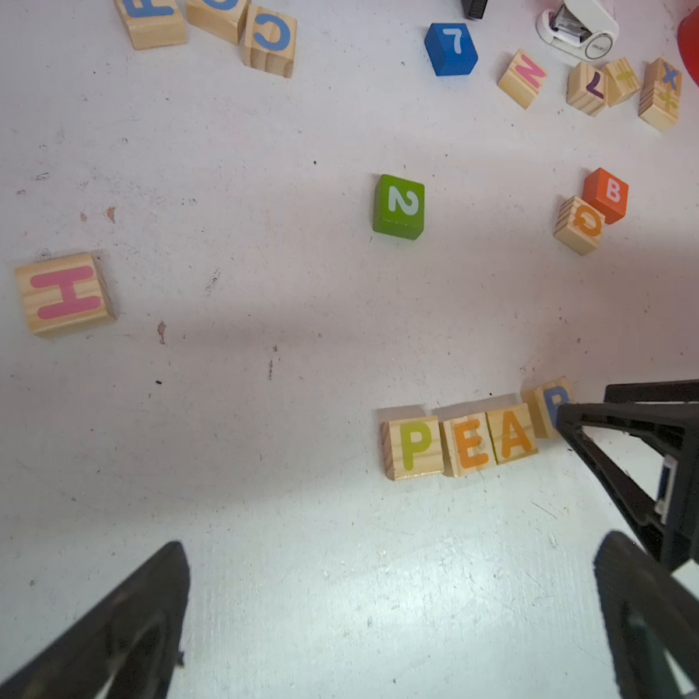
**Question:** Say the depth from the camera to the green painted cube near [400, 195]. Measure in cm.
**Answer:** 24.1 cm

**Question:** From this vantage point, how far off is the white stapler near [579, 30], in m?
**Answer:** 0.332 m

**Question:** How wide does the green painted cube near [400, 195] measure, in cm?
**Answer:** 3.1 cm

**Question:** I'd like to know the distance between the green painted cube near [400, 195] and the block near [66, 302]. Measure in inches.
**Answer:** 7.1 in

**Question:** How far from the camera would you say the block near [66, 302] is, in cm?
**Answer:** 17.5 cm

